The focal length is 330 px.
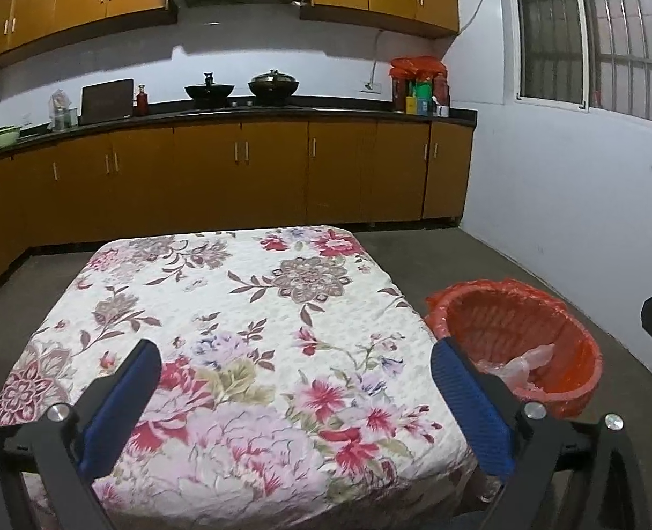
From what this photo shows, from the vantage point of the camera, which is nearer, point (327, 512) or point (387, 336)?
point (327, 512)

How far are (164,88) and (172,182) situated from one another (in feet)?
2.671

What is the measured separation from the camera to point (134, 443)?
22.7 centimetres

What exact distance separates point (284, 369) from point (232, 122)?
1601mm

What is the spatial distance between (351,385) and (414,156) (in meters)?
1.903

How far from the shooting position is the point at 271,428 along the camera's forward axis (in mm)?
271

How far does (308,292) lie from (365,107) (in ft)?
7.064

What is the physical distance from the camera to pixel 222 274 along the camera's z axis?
52.5 centimetres

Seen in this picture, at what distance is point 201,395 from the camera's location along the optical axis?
0.295 m

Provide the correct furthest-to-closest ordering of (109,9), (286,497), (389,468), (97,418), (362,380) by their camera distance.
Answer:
(109,9), (362,380), (389,468), (286,497), (97,418)

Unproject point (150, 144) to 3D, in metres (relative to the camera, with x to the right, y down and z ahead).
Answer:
(-0.941, -0.655, 1.518)

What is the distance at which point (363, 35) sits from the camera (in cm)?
202.7

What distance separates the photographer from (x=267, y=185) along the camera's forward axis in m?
1.809

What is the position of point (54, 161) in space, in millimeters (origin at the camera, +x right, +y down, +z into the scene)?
(-1560, -595, 1357)

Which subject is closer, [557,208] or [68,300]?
[68,300]

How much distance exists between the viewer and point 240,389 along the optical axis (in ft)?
1.023

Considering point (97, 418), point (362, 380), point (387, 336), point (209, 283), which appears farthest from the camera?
point (209, 283)

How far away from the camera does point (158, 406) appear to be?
274mm

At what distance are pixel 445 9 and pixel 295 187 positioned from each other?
1.749 metres

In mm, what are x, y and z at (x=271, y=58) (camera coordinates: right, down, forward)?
(-357, -1439, 1947)

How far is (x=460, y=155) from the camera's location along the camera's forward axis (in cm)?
204.1

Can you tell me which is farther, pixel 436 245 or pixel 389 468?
pixel 436 245

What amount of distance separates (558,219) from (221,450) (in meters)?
1.831
